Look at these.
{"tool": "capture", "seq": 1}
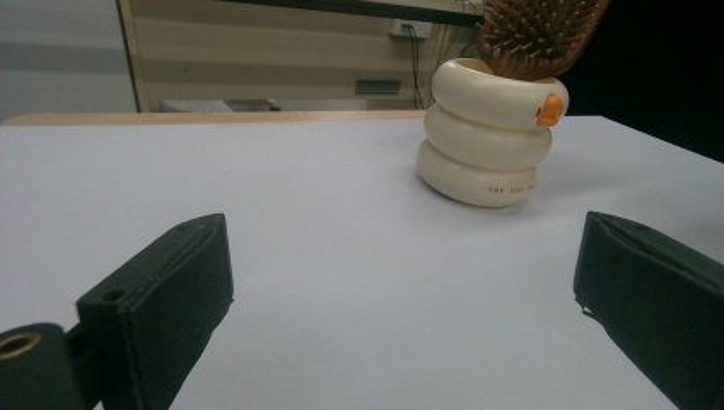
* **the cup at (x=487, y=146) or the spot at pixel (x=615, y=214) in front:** The cup at (x=487, y=146).
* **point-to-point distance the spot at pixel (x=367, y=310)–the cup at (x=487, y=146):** 0.151 m.
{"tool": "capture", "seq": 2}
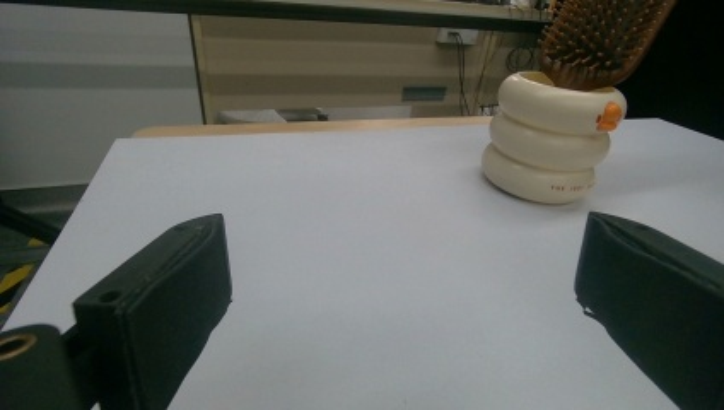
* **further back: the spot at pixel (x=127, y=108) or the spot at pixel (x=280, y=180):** The spot at pixel (x=127, y=108).
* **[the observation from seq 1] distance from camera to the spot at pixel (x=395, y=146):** 0.387 m.
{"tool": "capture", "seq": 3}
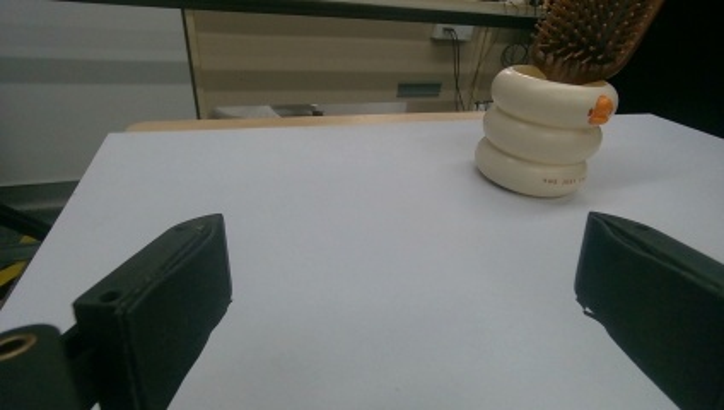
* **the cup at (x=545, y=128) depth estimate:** 0.303 m.
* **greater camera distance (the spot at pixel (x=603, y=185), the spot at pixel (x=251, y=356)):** The spot at pixel (x=603, y=185).
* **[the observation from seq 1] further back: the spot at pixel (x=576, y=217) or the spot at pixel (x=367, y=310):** The spot at pixel (x=576, y=217).
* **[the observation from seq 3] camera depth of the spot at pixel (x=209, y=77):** 1.314 m.
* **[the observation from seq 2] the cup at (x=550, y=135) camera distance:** 0.301 m.
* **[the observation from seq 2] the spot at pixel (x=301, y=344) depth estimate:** 0.184 m.
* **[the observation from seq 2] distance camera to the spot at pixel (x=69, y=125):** 1.190 m.
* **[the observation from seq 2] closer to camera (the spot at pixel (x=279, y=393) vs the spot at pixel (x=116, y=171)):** The spot at pixel (x=279, y=393).
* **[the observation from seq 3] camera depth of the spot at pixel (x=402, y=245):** 0.257 m.
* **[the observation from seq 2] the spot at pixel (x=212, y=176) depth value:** 0.326 m.
